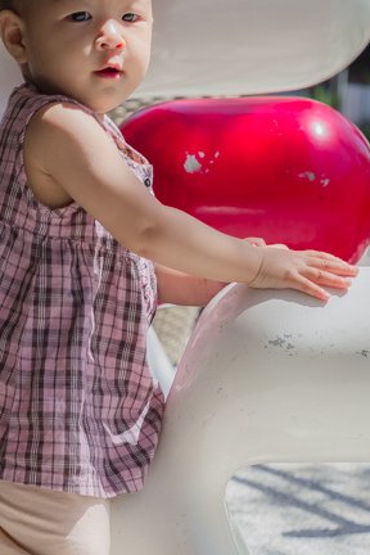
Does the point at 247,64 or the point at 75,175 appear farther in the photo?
the point at 247,64

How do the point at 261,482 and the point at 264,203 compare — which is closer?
the point at 264,203

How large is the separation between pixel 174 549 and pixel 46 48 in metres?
0.59

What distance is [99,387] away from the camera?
11.4 feet

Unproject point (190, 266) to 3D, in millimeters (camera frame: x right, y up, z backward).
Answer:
(6, 12, -3393)

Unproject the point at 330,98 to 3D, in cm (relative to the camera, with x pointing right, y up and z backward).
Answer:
(56, 69, -1163)

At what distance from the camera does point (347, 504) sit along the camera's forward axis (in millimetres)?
5562

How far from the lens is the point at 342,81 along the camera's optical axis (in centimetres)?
1156

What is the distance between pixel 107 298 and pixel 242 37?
0.65 metres

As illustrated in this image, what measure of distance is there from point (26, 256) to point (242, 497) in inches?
87.2

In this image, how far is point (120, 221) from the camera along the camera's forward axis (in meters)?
3.37

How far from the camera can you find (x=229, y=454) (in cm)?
350

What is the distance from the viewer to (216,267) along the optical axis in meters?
3.40

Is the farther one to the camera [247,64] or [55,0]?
[247,64]

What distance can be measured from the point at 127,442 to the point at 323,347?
291mm

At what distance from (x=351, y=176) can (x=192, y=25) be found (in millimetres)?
431

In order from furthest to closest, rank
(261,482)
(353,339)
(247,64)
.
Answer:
(261,482) > (247,64) > (353,339)

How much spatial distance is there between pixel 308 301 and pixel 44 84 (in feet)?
1.35

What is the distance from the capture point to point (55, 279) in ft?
11.3

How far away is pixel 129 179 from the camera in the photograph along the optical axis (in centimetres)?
339

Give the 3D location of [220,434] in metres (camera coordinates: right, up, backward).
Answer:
(0.04, -0.18, -3.48)

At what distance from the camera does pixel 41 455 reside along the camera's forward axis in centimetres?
338

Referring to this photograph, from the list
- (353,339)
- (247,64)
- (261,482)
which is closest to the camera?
(353,339)
